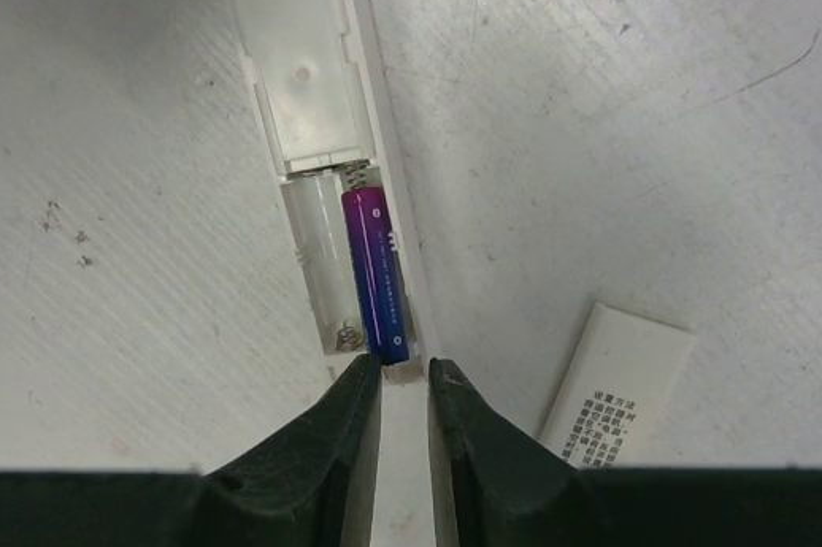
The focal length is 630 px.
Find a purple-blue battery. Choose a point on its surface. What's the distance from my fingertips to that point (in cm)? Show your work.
Where the fingertips would meet: pixel (401, 373), depth ≈ 14.9 cm
Purple-blue battery: pixel (365, 213), depth ≈ 14.7 cm
Forward = object depth - fingertip depth = 14.7 - 14.9 = -0.2 cm
Right of the fingertips ≈ -0.8 cm
Down from the fingertips ≈ -3.8 cm
Straight-line distance = sqrt(forward^2 + right^2 + down^2) = sqrt((-0.2)^2 + (-0.8)^2 + (-3.8)^2) = 3.9 cm
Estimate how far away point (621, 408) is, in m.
0.17
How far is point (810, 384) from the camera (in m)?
0.17
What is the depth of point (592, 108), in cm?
15.4
